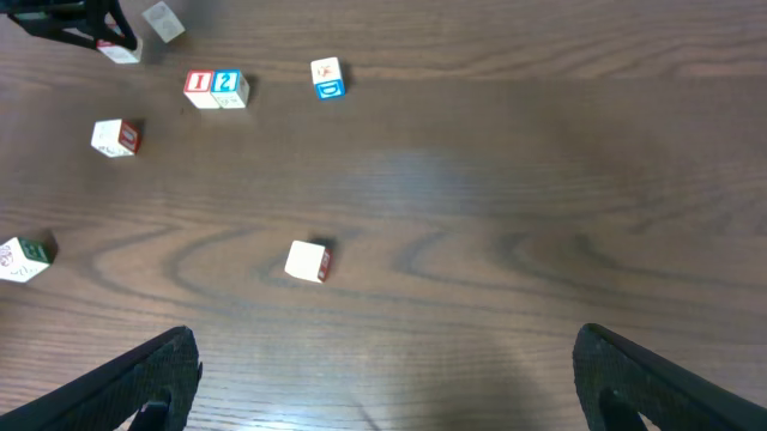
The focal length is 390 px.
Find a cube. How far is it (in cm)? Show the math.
Location: (307, 265)
Edges: (288, 257), (328, 265)
Size in the image = sqrt((328 - 288)**2 + (265 - 257)**2) = 41 px
Real size ~ 3.7 cm
Distance = focal length * real size / size in the image = 390 * 3.7 / 41 = 35.2 cm
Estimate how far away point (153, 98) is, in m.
0.465
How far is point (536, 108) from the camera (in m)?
0.419
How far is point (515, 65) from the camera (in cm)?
43.9
